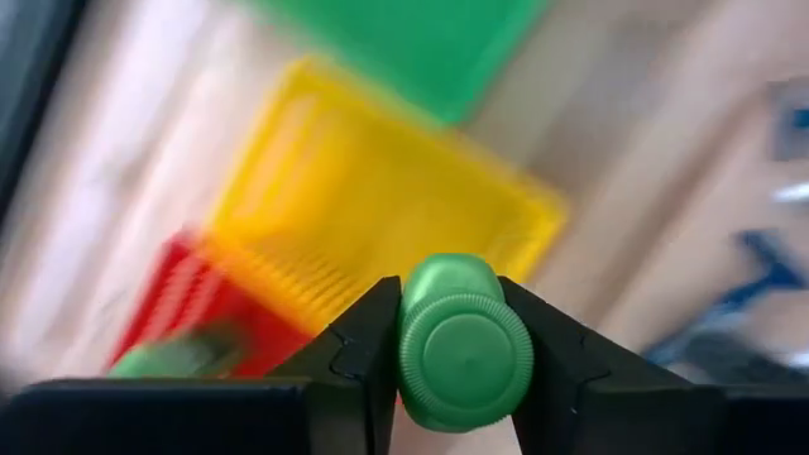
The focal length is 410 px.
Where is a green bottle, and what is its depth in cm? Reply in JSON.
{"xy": [464, 341], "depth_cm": 6.7}
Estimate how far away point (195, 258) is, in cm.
24.0
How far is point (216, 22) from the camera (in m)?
0.27
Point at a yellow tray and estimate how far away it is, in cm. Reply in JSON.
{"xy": [363, 191], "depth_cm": 25.5}
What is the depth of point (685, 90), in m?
0.21
